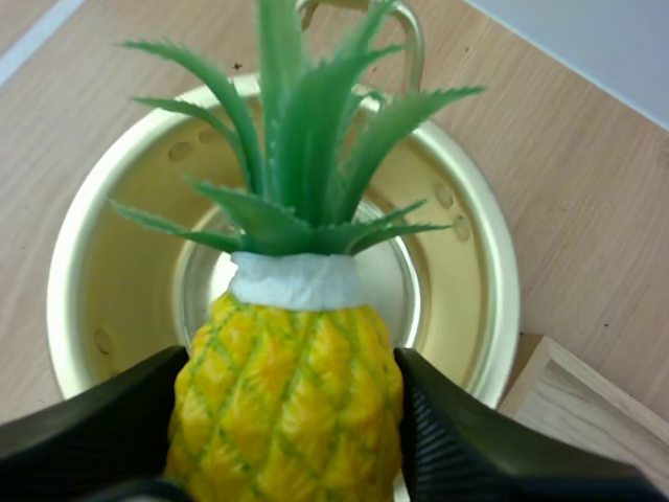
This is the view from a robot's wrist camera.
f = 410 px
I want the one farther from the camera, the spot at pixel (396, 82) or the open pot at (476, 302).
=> The spot at pixel (396, 82)
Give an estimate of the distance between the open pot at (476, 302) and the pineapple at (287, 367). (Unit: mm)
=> Approx. 89 mm
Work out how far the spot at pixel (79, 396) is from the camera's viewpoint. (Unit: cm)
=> Approx. 8.2 cm
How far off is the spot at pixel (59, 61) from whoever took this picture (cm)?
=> Approx. 23.0 cm
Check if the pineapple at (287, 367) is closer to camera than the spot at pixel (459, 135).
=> Yes
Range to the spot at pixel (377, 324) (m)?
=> Approx. 0.101 m
